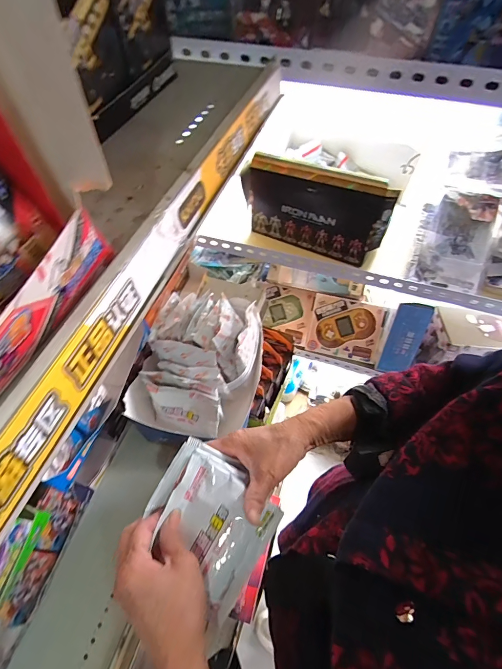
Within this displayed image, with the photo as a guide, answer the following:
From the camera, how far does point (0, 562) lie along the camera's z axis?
0.31 m

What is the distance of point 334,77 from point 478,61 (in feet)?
0.49

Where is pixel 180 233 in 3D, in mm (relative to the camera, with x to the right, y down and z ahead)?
(-52, -74, 253)

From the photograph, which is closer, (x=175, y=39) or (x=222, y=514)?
(x=222, y=514)

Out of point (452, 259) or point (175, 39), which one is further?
point (452, 259)

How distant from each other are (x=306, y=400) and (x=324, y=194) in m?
0.92

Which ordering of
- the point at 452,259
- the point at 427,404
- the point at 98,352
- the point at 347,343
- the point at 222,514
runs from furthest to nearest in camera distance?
the point at 347,343, the point at 452,259, the point at 427,404, the point at 222,514, the point at 98,352

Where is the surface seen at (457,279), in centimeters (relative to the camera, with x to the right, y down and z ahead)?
(36.2, -9.6, 60.6)

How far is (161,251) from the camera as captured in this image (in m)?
0.24

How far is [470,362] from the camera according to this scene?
0.37 metres

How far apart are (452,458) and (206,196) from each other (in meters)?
0.26

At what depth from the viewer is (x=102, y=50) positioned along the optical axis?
0.914 ft

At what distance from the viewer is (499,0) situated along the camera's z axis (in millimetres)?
336

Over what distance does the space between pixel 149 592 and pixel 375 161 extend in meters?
0.75

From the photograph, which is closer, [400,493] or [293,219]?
[400,493]

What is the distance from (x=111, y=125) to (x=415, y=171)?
0.59 m

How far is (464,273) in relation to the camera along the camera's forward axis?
0.60 metres

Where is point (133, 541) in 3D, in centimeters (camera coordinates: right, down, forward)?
(-9.8, 17.3, 28.9)

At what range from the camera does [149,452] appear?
0.52 metres

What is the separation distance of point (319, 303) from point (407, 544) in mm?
687

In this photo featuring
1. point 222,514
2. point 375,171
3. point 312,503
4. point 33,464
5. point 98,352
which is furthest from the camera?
point 375,171

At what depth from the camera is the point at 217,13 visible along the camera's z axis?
44.4 cm

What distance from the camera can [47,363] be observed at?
163 millimetres
